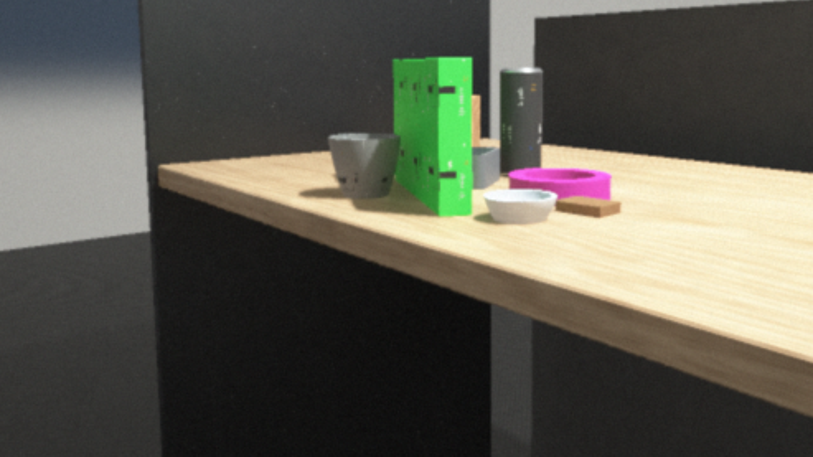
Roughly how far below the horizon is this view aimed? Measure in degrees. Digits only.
12
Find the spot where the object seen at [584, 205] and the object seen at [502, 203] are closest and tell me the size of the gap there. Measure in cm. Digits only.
1.9
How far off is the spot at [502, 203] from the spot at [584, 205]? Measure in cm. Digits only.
8.7
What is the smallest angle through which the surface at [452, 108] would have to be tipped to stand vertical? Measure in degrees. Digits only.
0
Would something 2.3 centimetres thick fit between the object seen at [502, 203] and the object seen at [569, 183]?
yes
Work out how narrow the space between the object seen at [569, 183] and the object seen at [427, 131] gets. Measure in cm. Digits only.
6.2
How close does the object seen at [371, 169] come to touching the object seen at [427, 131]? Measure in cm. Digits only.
1.1
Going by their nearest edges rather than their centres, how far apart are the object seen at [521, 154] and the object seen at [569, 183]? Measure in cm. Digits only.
8.3
